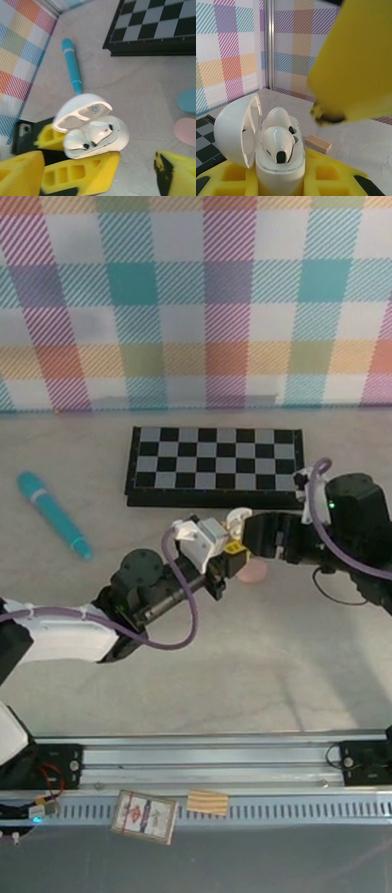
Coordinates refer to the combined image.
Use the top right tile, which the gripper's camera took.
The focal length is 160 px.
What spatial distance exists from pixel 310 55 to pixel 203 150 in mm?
527

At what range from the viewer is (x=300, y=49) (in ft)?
2.274

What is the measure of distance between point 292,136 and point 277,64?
740 mm

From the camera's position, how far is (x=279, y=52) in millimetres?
752

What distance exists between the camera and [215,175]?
0.059 meters

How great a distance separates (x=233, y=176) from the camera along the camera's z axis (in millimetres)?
67

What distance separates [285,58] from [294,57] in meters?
0.048

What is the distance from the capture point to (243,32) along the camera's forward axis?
626mm

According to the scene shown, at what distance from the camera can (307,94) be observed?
0.748 meters

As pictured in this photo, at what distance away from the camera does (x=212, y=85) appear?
564 millimetres

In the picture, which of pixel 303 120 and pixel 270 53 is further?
pixel 270 53

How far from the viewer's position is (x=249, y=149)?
0.065 m

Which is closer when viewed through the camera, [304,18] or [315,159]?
[315,159]

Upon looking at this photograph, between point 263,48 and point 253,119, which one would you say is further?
point 263,48

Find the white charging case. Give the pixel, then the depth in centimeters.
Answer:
(279, 173), 5.4 centimeters

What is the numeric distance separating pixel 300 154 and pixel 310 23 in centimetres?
65.4

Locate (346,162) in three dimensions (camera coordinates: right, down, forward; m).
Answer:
(0.116, 0.145, 0.368)

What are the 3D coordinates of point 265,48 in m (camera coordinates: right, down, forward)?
(-0.134, -0.234, 0.748)
